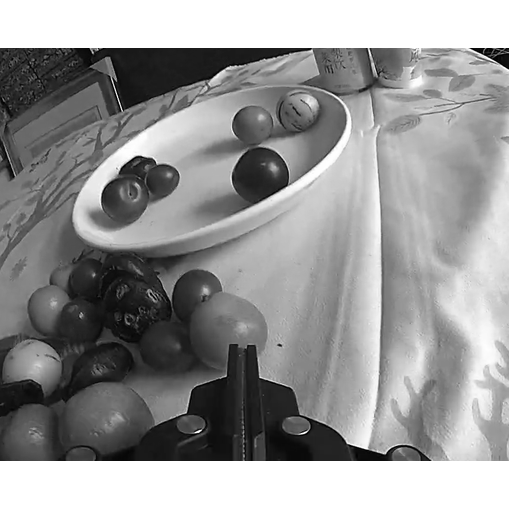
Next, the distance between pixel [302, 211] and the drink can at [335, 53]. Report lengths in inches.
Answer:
About 8.8 in.
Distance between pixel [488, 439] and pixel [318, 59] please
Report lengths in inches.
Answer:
Best guess: 15.7 in.
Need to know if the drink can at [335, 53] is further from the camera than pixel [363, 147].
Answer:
yes
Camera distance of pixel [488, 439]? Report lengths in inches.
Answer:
Somewhere near 4.2 in.
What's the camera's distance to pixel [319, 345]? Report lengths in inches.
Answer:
Maybe 6.5 in.
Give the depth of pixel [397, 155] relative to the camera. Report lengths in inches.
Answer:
I'd say 10.0 in.
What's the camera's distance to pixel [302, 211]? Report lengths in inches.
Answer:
Roughly 9.6 in.
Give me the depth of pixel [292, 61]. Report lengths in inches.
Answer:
It's 20.4 in away.
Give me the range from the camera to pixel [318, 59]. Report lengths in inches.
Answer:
About 14.4 in.
